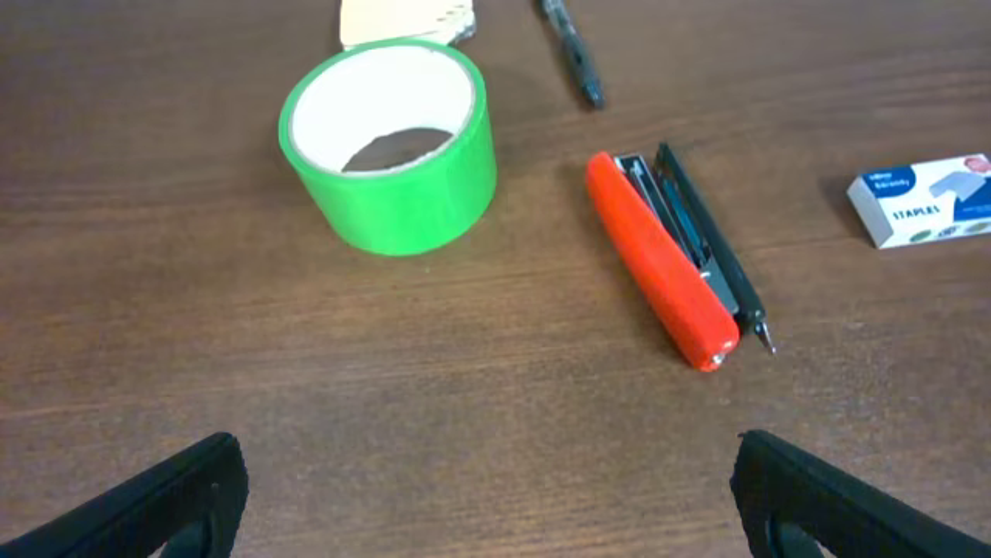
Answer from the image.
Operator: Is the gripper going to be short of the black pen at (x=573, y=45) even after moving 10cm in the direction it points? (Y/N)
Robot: Y
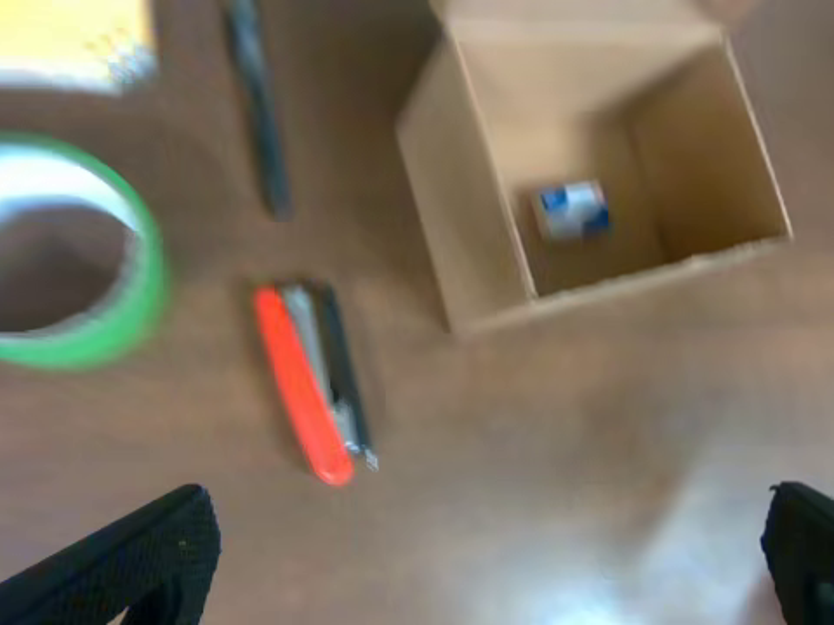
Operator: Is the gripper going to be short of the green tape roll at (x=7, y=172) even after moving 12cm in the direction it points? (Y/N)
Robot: Y
